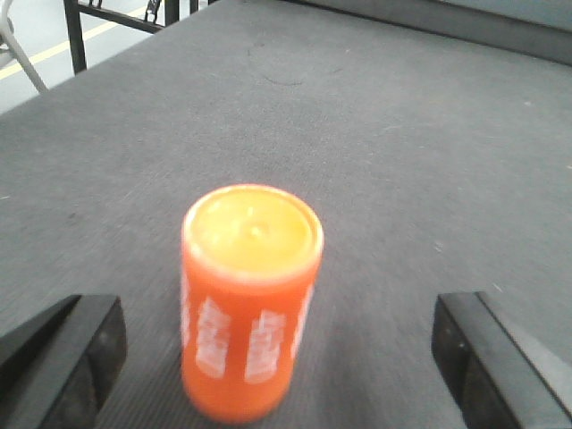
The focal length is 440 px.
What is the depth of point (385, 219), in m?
0.253
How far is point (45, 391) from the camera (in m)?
0.079
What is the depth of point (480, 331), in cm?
9.4
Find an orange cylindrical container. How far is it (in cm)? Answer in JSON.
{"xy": [253, 239], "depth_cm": 13.6}
